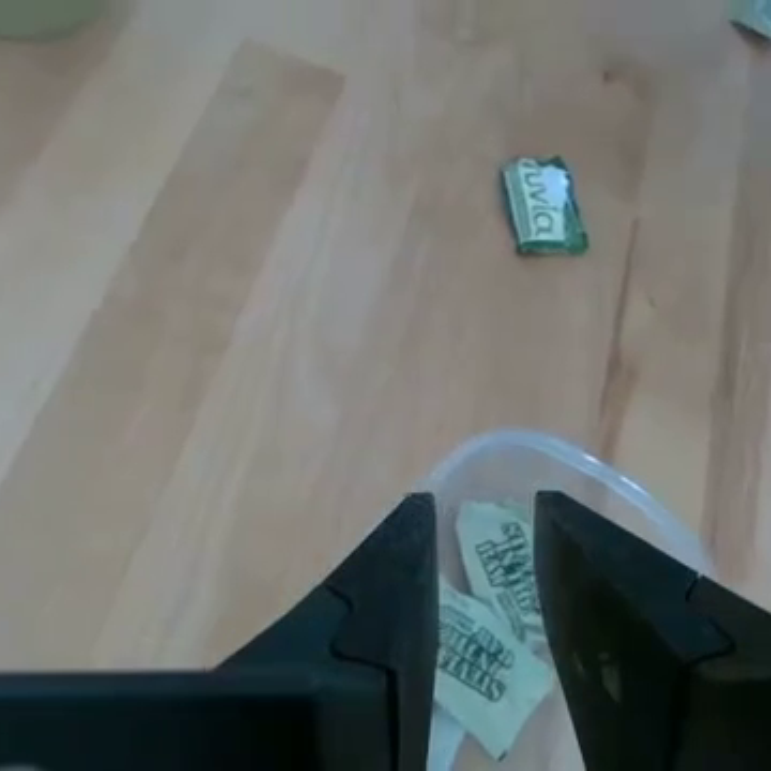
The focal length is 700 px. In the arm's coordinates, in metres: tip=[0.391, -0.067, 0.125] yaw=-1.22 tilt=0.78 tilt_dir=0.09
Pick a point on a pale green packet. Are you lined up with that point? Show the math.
Pale green packet: at (536, 180)
Where the gripper would land if lowered vertically: (352, 604)
Error right in the image ~ 0.071 m
Error up in the image ~ 0.174 m
Image right, in the arm's axes = (cos(yaw), sin(yaw)) = (cos(-1.22), sin(-1.22)) = (0.344, -0.939)
Image up, in the arm's axes = (-sin(yaw), cos(yaw)) = (0.939, 0.344)
Move = error right * image right + error up * image up = 0.071 * (0.344, -0.939) + 0.174 * (0.939, 0.344) = (0.188, -0.007) m
Goal = tip + move = (0.391, -0.067) + (0.188, -0.007) = (0.579, -0.074) m
Length of the move = sqrt(0.188**2 + (-0.007)**2) = 0.188 m
Lined up (within 0.02 m)? 0.188 >= 0.02, so no
